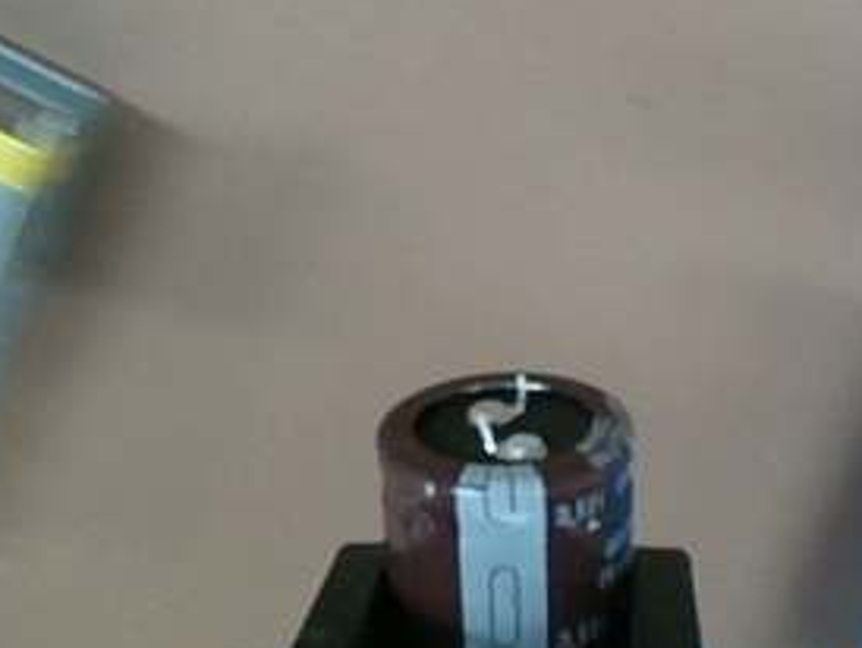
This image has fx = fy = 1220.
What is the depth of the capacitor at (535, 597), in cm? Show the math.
Real size ≈ 2.8 cm
Endpoints: (397, 597), (627, 597)
Apparent size = 627 − 397 = 230 px
Depth = focal length × real size ÷ apparent size = 1220 × 2.8 ÷ 230 = 14.9 cm
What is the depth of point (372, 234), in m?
0.30
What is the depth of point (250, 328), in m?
0.30
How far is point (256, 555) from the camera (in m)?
0.32
